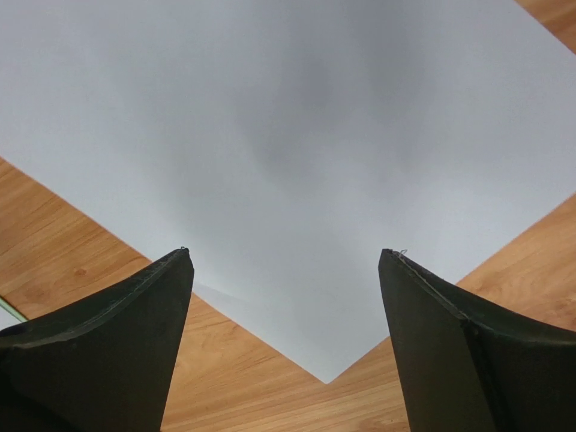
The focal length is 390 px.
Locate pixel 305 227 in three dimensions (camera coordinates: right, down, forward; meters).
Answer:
(0.009, 0.006, 0.203)

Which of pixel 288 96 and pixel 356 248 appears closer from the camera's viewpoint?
pixel 288 96

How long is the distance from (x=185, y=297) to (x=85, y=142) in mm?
120

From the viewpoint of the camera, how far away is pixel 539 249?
183 millimetres

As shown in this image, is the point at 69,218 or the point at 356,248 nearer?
the point at 356,248

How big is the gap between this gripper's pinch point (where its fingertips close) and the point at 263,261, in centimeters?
7.0

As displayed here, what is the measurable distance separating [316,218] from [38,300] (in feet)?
0.698

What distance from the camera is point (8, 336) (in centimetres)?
7.0

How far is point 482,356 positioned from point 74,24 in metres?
0.209

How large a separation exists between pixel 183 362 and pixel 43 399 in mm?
223

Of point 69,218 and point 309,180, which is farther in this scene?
point 69,218

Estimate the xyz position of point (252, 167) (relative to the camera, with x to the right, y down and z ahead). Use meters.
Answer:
(-0.018, -0.024, 0.194)

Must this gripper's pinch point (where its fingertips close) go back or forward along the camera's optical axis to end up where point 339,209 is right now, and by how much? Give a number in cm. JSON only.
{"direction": "forward", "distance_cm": 4.5}

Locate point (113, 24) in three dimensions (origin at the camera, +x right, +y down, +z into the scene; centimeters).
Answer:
(-8.0, -8.8, 17.6)

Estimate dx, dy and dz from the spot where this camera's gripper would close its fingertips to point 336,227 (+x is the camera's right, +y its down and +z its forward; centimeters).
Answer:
(2.7, -1.1, 5.0)

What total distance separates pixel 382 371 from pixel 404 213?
10.7 cm

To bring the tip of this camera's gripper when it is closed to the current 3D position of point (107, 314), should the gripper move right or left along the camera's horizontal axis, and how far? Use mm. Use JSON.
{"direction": "left", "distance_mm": 39}

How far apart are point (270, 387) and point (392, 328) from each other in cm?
16.0

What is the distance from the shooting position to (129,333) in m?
0.092

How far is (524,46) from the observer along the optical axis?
149 millimetres

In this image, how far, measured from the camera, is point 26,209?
23.5 centimetres

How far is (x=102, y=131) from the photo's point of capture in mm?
202

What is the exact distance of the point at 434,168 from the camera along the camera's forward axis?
0.176 m

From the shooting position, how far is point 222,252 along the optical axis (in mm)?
221

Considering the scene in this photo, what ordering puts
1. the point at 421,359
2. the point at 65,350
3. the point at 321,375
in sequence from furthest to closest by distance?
1. the point at 321,375
2. the point at 421,359
3. the point at 65,350

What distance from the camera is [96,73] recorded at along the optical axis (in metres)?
0.188

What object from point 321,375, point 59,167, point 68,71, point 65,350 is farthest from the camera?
point 321,375
